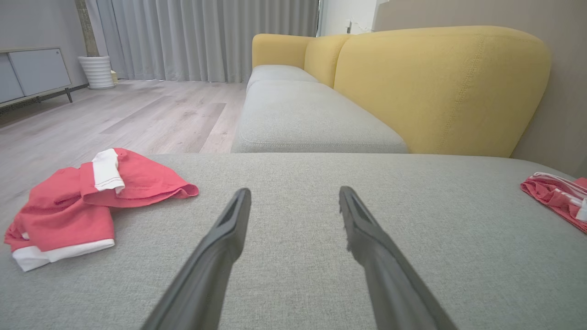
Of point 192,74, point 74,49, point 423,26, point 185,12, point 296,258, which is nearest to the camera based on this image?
point 296,258

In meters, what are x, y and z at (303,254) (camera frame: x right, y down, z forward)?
(0.012, 0.088, 0.248)

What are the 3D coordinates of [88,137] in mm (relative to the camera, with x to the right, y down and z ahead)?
(-1326, -242, 1401)

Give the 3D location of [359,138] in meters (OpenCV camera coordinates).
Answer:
(0.204, -0.113, 0.686)

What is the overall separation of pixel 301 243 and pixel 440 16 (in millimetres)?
1321

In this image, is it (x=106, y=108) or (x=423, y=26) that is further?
(x=106, y=108)

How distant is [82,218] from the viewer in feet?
0.81

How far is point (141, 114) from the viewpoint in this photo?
1.87 m

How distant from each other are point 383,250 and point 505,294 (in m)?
0.26

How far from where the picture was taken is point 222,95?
2667mm

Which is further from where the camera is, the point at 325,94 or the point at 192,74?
the point at 192,74

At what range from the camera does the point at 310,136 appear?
2.191 ft

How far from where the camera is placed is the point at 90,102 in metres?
2.14

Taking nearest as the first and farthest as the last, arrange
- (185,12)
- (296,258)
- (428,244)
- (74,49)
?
(296,258)
(428,244)
(74,49)
(185,12)

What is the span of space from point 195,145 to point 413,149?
1218 millimetres

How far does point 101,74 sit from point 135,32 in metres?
0.94

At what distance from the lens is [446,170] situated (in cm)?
44.0

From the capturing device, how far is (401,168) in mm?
434

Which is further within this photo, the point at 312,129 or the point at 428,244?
the point at 312,129

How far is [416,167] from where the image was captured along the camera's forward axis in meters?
0.44

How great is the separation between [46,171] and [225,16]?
10.115 ft

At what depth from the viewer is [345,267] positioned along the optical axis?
0.24 metres

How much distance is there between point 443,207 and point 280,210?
239mm
